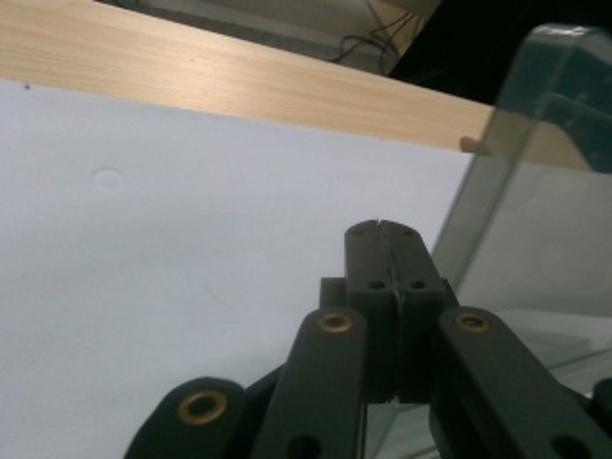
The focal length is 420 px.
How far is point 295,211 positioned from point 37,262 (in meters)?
0.113

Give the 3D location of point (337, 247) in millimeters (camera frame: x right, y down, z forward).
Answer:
(17, 10, 220)

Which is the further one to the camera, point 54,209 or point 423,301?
point 54,209

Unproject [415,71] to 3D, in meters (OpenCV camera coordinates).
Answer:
(0.348, -0.499, 1.284)

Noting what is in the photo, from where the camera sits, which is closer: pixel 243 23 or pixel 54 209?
pixel 54 209

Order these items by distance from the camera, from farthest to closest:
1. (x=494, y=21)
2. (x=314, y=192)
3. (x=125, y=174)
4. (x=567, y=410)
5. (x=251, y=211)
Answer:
1. (x=494, y=21)
2. (x=314, y=192)
3. (x=251, y=211)
4. (x=125, y=174)
5. (x=567, y=410)

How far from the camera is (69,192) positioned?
17.1cm

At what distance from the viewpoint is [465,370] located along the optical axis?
5.7 centimetres

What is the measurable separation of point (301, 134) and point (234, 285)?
11.4 cm

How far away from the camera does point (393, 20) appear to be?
1785 millimetres

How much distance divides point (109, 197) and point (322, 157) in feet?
0.399

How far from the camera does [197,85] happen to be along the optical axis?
26.8cm

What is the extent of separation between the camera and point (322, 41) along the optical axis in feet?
5.994

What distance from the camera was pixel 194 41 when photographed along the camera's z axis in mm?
289

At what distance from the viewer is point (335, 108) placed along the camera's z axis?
1.067ft

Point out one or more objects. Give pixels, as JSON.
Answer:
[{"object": "lid", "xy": [563, 220]}]

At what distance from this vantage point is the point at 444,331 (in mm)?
64

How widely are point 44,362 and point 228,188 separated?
104 millimetres
